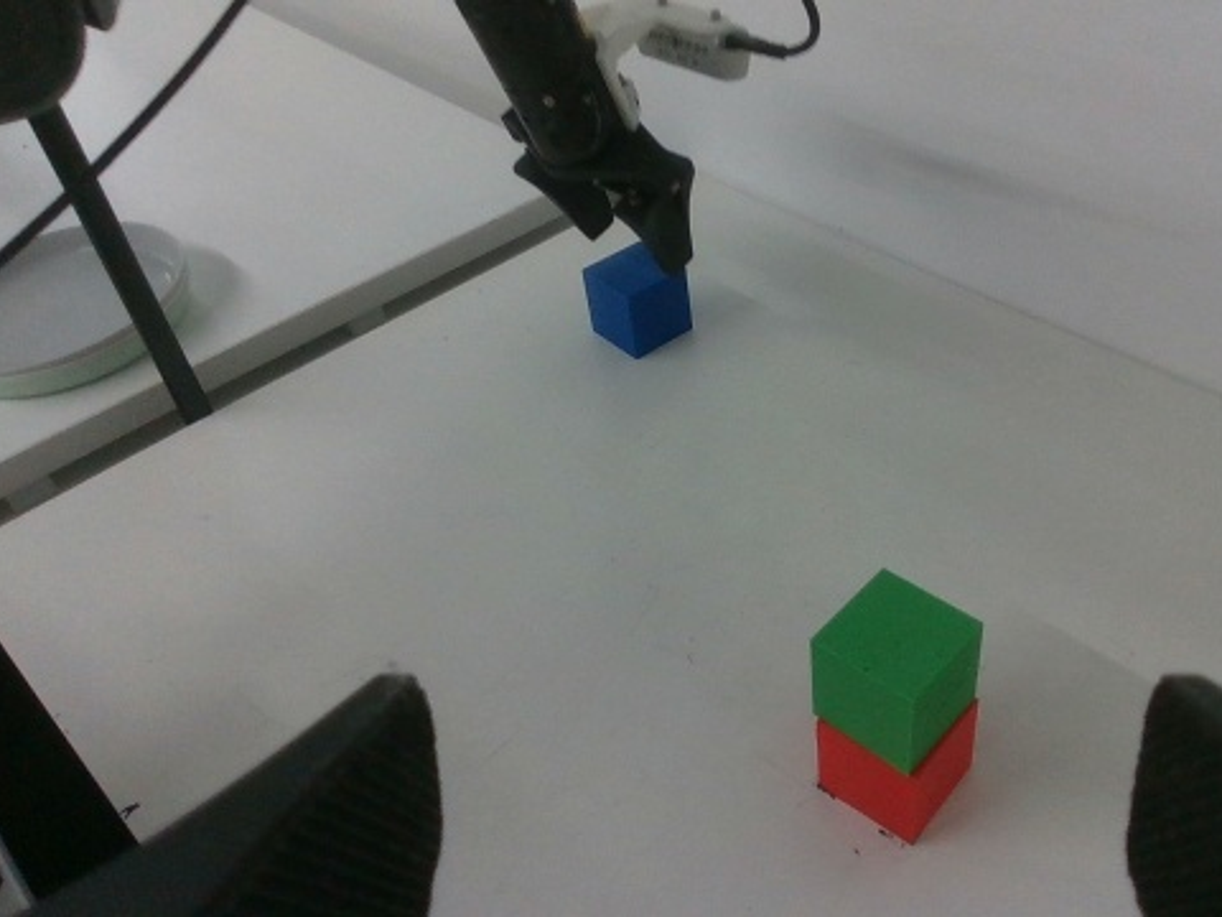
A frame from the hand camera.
- Width of the green cube @ (902, 640) please.
a. 15 centimetres
b. 7 centimetres
- b
- Please tell me the depth of the dark stand pole as seen from the camera.
a. 67 centimetres
b. 101 centimetres
- a
- Now determine: the red cube @ (902, 798) or the pale round dish, which is farther from the camera?
a. the pale round dish
b. the red cube
- a
